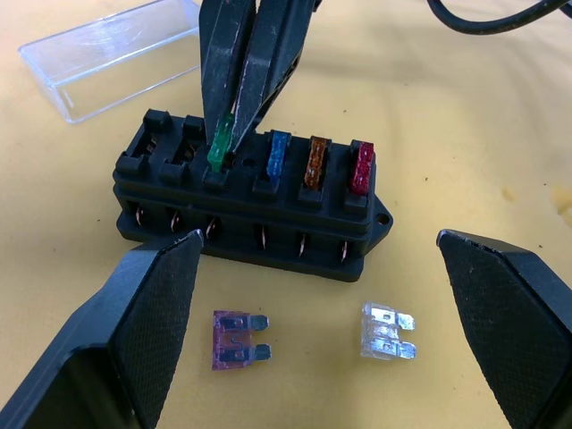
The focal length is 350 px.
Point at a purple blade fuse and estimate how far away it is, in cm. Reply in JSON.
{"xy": [237, 339], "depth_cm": 12.1}
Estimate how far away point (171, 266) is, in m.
0.079
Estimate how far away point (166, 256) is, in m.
0.078
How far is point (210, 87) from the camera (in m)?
0.119
